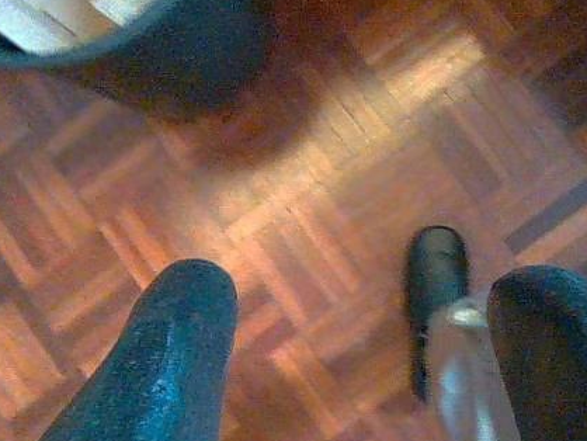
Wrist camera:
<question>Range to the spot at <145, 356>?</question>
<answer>It's 0.069 m away.</answer>
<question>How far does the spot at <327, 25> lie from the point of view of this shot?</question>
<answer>I'd say 0.666 m.</answer>
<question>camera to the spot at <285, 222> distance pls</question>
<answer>The camera is 0.661 m from the spot at <285, 222>.</answer>
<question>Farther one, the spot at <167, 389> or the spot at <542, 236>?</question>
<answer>The spot at <542, 236> is more distant.</answer>
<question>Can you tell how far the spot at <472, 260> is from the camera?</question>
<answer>It's roughly 0.623 m from the lens.</answer>
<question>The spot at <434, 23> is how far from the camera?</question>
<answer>I'd say 0.646 m.</answer>
